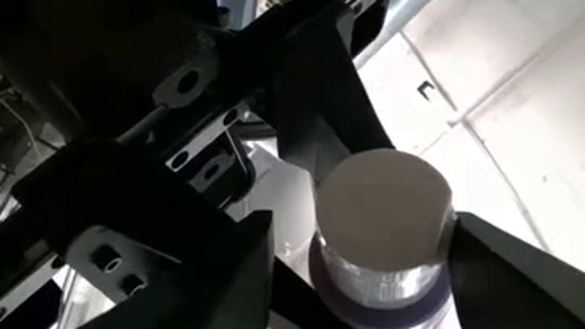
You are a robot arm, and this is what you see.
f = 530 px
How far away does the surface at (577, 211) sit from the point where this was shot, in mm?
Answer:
2654 mm.
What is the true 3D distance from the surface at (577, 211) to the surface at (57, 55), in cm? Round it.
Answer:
I'd say 295 cm.
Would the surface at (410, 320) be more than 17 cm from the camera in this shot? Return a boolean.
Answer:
False
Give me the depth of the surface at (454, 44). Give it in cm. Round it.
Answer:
Around 384 cm.
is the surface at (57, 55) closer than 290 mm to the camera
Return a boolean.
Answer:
True
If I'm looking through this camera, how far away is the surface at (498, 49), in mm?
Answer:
The depth is 3436 mm.
